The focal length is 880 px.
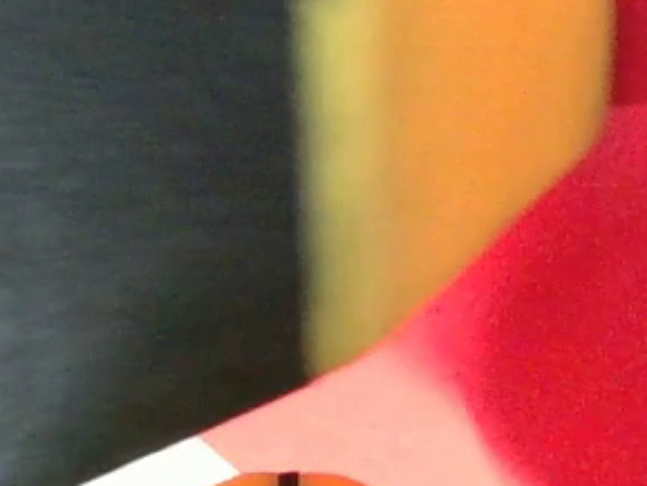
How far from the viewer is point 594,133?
0.275 feet

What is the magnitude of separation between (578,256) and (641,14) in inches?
1.00

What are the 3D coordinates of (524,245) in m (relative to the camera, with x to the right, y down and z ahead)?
(0.022, 0.000, 0.096)

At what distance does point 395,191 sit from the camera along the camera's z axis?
6.0cm

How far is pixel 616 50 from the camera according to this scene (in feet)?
0.272

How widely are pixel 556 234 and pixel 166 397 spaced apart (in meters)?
0.048

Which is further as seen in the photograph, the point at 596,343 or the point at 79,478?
the point at 596,343

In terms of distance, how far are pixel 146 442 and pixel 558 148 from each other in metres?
0.043

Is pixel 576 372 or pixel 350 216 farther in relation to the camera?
pixel 576 372

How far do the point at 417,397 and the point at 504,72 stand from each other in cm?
5.5

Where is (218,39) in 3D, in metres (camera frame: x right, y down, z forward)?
(-0.006, -0.012, 0.052)

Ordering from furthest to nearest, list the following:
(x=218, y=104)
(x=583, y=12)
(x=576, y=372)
(x=576, y=372)
(x=583, y=12)
(x=218, y=104)

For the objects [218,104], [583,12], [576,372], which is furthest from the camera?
[576,372]

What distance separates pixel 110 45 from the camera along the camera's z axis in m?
0.051

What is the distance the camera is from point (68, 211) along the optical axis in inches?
2.17

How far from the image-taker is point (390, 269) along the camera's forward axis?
0.205 ft

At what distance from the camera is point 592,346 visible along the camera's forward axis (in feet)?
0.310

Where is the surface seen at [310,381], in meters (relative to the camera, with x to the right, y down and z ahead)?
(-0.001, 0.010, 0.064)

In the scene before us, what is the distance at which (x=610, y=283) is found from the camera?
91 mm

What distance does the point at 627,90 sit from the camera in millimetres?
83

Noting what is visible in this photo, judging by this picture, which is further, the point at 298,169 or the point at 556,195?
the point at 556,195

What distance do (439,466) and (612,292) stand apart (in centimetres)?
3.6

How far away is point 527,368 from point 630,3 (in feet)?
0.136
